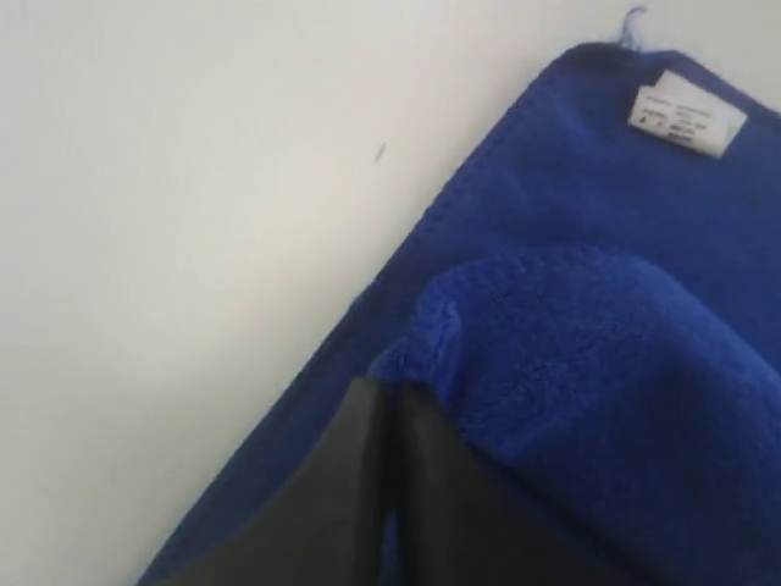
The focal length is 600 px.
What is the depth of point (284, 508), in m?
0.073
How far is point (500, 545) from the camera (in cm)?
6.6
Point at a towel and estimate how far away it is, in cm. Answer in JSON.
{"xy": [586, 354], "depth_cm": 15.9}
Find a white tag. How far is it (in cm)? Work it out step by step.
Pixel: (683, 112)
Edges: (638, 91), (732, 138)
Span in pixels = √((732 - 638)² + (138 - 91)²) = 105 px
Real span ≈ 3.0 cm
Distance from the camera = focal length × real span / span in pixels = 600 × 3.0 / 105 = 17.1 cm
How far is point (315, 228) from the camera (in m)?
0.188
